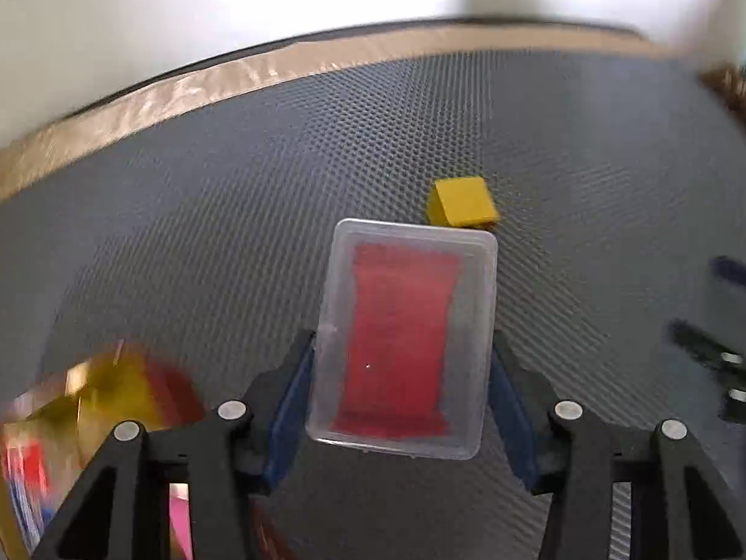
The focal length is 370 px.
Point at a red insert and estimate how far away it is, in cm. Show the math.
Position in the image: (404, 288)
Opposite edges: (351, 337), (445, 348)
Apparent size = sqrt((445 - 351)**2 + (348 - 337)**2) = 95 px
Actual size ~ 2.7 cm
Distance = focal length * actual size / apparent size = 370 * 2.7 / 95 = 10.5 cm
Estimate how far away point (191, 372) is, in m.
0.170
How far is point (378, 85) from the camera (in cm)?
28.7
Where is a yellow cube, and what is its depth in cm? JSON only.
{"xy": [461, 200], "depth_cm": 20.6}
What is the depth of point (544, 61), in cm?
33.5
